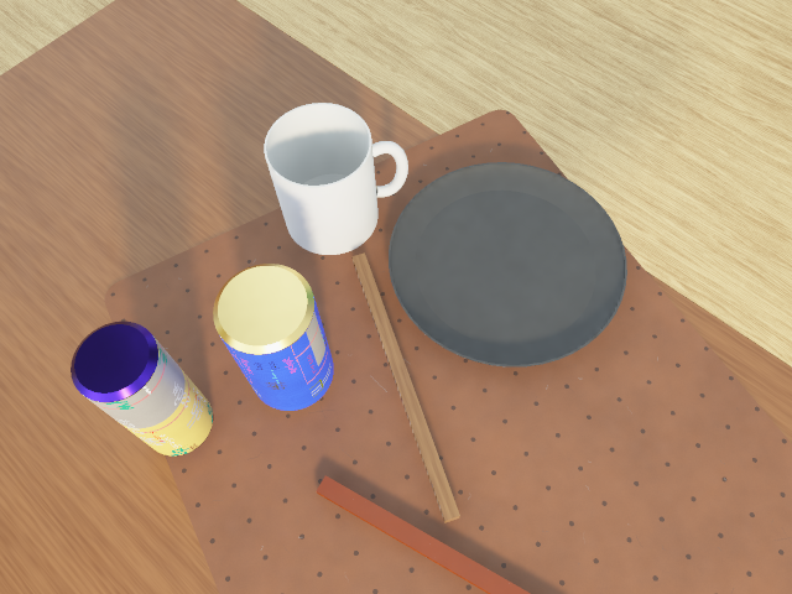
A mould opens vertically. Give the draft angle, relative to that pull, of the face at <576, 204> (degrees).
68 deg
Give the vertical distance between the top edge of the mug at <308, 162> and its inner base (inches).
3.5 inches
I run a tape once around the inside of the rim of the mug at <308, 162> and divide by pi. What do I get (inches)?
3.2 inches
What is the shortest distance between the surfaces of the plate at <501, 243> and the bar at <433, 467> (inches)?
0.5 inches
